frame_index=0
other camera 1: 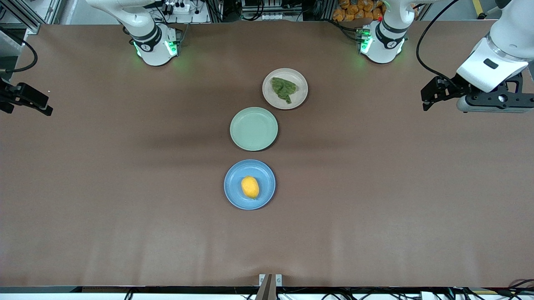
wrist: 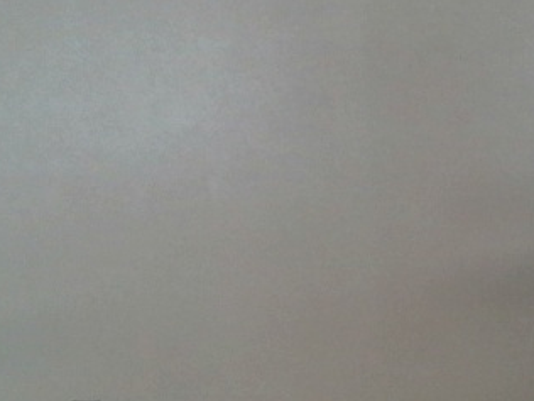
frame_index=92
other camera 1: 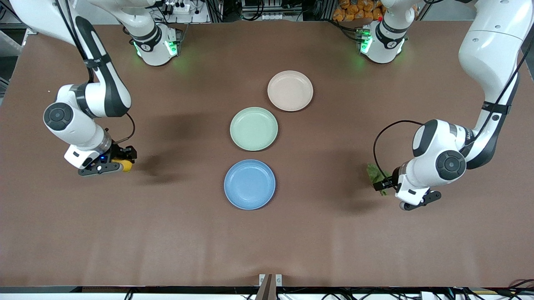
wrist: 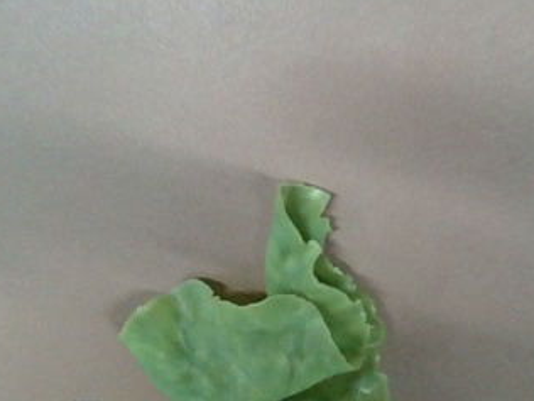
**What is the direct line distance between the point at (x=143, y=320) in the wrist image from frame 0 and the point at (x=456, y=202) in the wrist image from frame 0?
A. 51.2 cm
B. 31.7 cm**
B

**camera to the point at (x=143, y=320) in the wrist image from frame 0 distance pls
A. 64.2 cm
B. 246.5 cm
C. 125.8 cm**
A

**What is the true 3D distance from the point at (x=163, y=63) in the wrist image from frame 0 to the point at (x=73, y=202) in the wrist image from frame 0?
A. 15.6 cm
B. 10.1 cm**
A

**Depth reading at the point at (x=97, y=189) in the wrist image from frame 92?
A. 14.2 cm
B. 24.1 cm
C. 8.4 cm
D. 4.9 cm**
B

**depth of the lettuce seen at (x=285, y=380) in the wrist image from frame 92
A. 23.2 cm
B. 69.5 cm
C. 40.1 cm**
A

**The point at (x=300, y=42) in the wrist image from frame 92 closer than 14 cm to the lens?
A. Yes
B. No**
B

